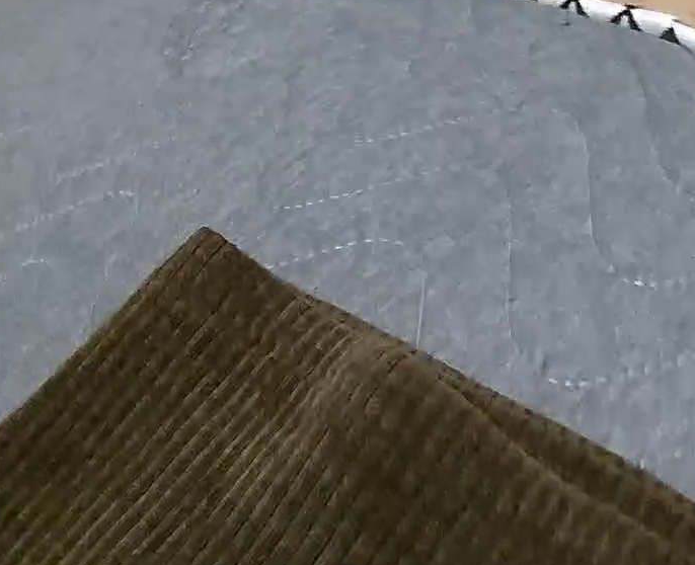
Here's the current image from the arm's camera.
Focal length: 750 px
### Which is nearer to us in this shot, the spot at (x=367, y=185) or the spot at (x=598, y=359)?
The spot at (x=598, y=359) is closer.

### Say the depth of the grey mattress at (x=392, y=113). A rough figure will do.
Approximately 35 centimeters.

### farther from camera: the spot at (x=589, y=8) or the spot at (x=546, y=455)?
It would be the spot at (x=589, y=8).

